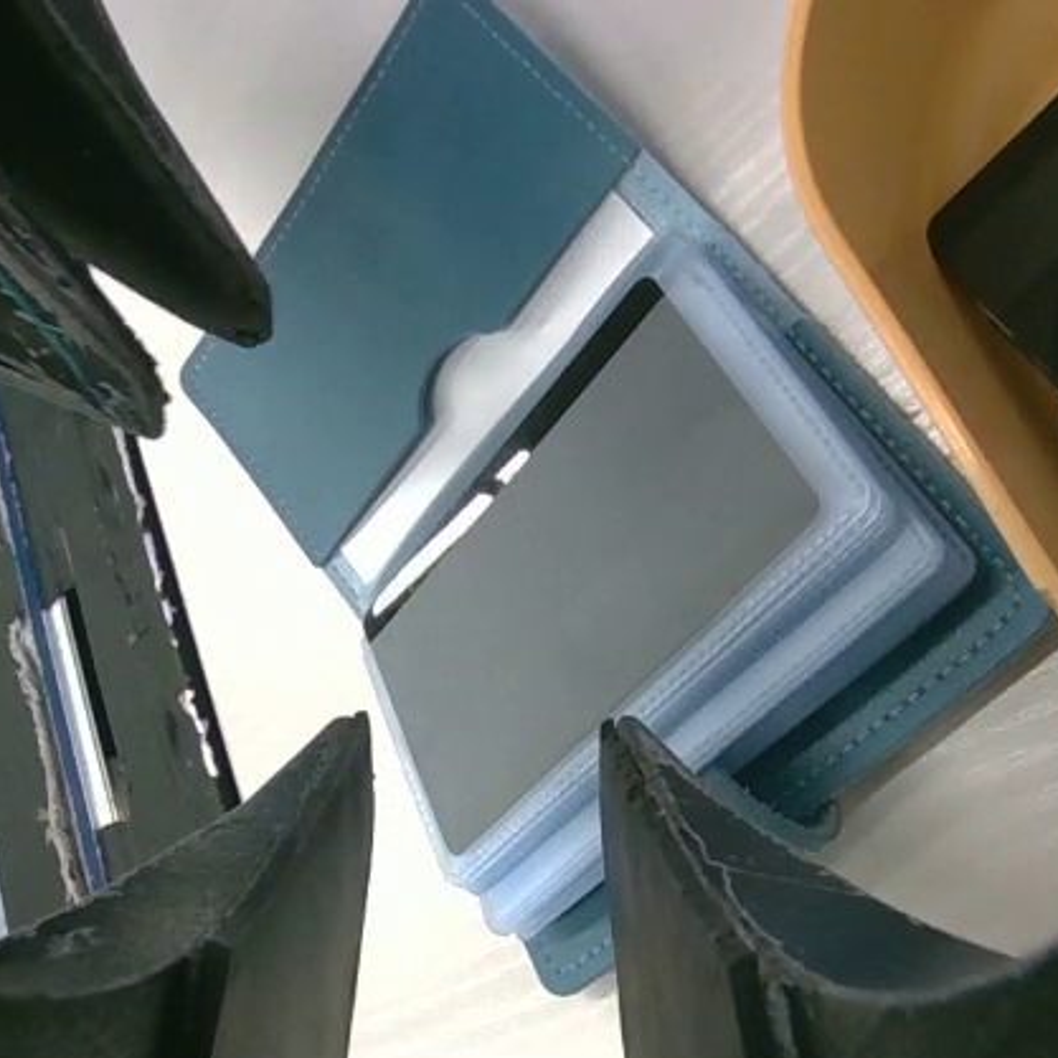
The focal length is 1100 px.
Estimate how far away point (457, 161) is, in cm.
20.1
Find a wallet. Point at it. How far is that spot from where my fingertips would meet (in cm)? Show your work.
Where the fingertips would meet: pixel (482, 736), depth ≈ 15.0 cm
Wallet: pixel (503, 272), depth ≈ 19.8 cm
Ahead = object depth - fingertip depth = 19.8 - 15.0 = 4.8 cm
Right of the fingertips ≈ 0.3 cm
Down from the fingertips ≈ -7.8 cm
Total distance = √(ahead² + right² + down²) = √(4.8² + 0.3² + (-7.8)²) = 9.2 cm
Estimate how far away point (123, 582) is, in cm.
29.5
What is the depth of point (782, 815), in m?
0.155
